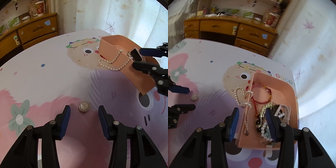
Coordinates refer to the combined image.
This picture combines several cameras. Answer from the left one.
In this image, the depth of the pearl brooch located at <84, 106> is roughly 5 inches.
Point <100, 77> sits 7 inches from the camera.
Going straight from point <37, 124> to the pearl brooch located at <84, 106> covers 3 inches.
